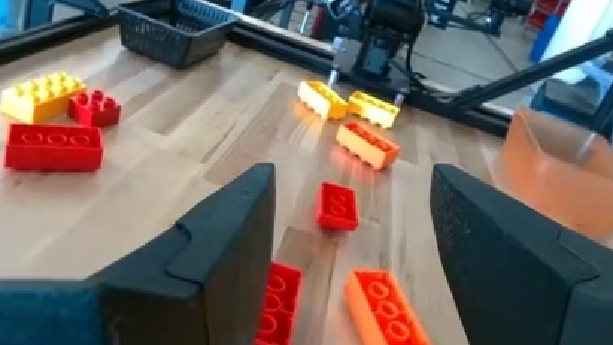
(1) Identify whether the orange block near (395, 339) is left or right of the gripper in the image.
Solution: right
(2) Robot, how far up or down in your own frame do you need to shift to line up with the orange block near (395, 339)?
Solution: down 17.6 centimeters
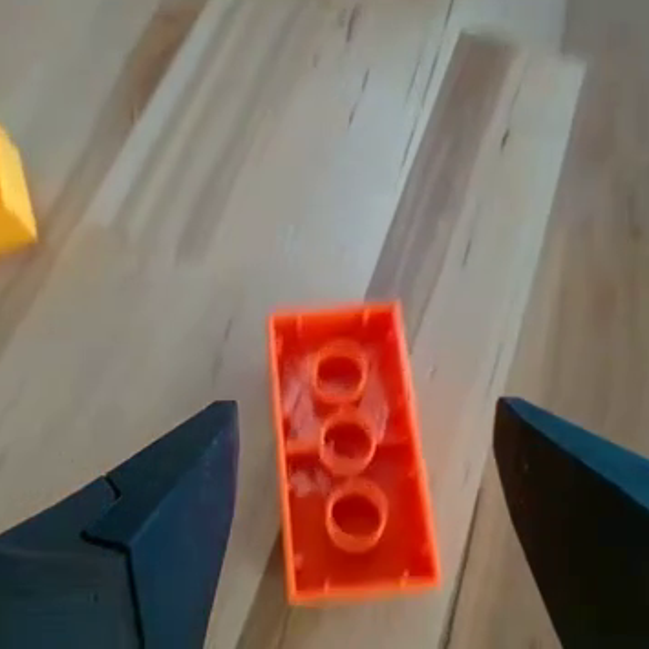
(3) Robot, how far up or down in your own frame do you need to shift to line up with the orange block near (355, 501)?
Solution: down 2.8 centimeters
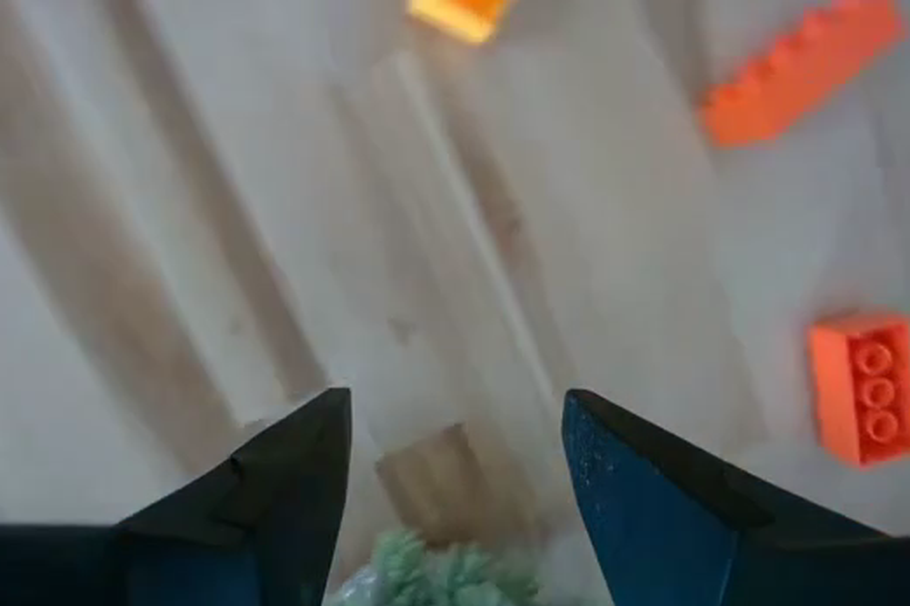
(4) Robot, how far up or down in your own frame do you need to shift to line up with the orange block near (790, 79)?
Solution: up 6.9 centimeters
